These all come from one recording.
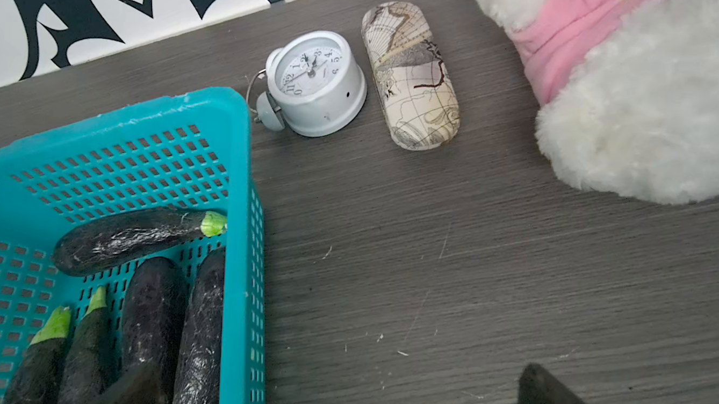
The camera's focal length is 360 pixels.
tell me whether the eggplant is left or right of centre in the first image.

Left.

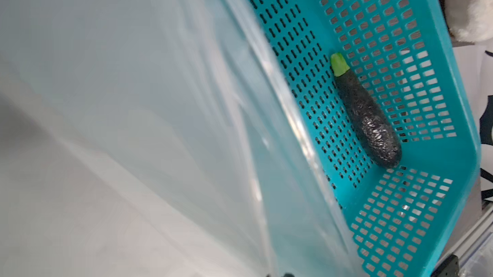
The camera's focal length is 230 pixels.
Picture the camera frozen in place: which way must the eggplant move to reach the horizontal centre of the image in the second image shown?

Left.

